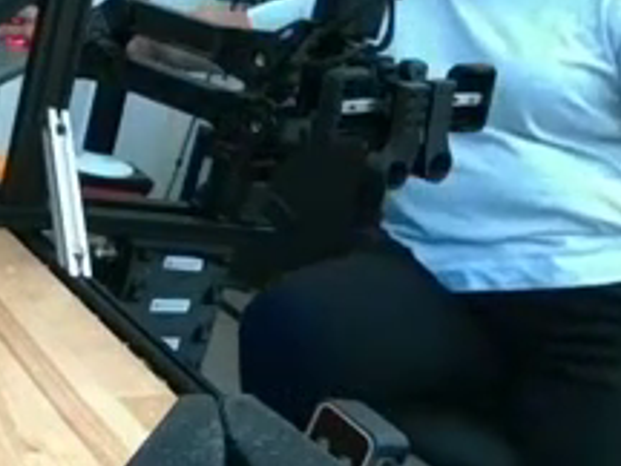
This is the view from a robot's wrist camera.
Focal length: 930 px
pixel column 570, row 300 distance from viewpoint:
1118 mm.
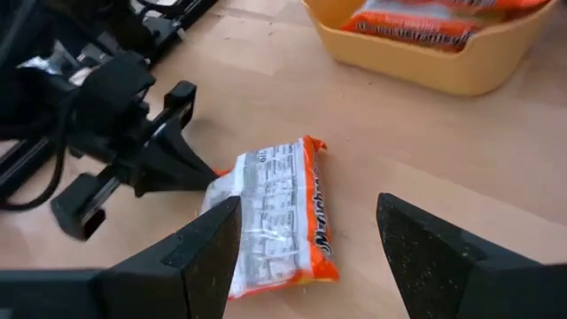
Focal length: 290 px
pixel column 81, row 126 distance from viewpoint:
242 mm.
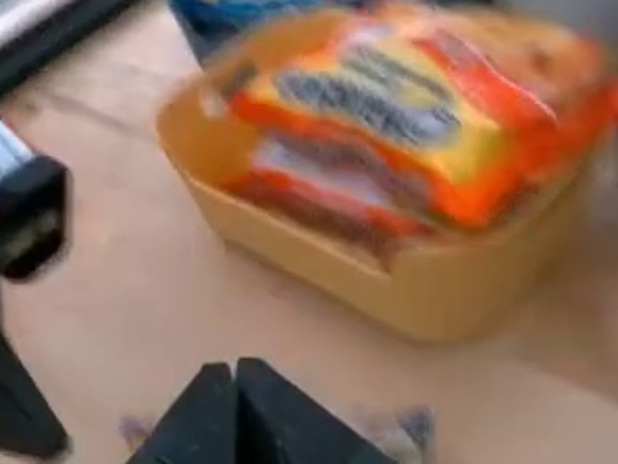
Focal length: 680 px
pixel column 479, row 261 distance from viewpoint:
280 mm.
